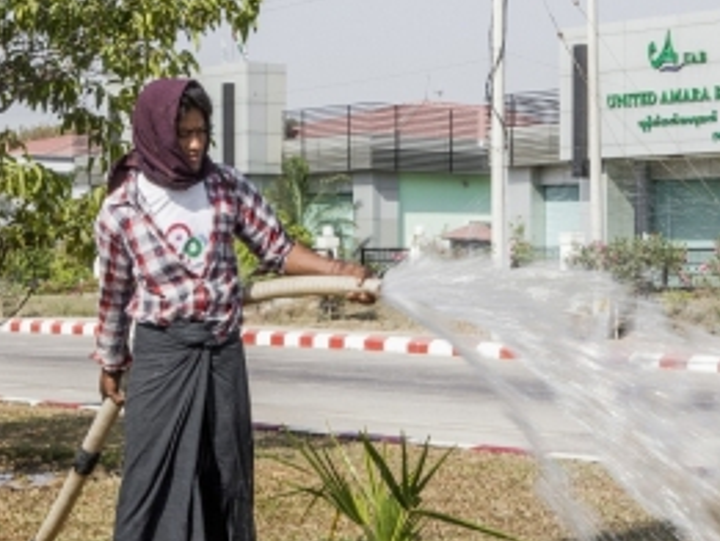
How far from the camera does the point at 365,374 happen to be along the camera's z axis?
21894 millimetres

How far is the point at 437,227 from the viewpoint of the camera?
50.8m

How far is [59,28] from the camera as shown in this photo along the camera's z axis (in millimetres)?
10777

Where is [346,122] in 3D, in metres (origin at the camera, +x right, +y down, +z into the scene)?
(-0.35, -3.87, 53.06)

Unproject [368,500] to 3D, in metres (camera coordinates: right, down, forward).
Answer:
(0.03, 0.93, 8.09)

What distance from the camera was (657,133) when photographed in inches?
1592

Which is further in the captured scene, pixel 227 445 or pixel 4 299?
pixel 4 299

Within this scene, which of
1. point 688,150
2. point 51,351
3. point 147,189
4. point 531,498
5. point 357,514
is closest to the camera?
point 147,189

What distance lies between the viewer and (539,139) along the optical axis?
43.4m

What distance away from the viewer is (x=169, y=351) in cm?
648

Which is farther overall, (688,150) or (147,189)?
(688,150)

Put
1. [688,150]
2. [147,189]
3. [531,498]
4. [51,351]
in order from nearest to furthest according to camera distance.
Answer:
[147,189]
[531,498]
[51,351]
[688,150]

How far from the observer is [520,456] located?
1201 cm

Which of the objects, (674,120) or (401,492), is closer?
(401,492)

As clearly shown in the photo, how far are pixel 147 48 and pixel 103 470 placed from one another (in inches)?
96.9

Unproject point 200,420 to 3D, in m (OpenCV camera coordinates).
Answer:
(-0.51, 0.49, 6.50)

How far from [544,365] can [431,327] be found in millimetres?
513

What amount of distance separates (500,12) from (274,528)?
2380cm

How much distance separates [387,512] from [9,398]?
10.7 meters

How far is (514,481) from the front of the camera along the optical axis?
10.8 meters

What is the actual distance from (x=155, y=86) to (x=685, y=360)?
9.27 feet

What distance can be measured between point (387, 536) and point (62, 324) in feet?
85.7

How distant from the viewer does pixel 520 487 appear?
34.6 feet
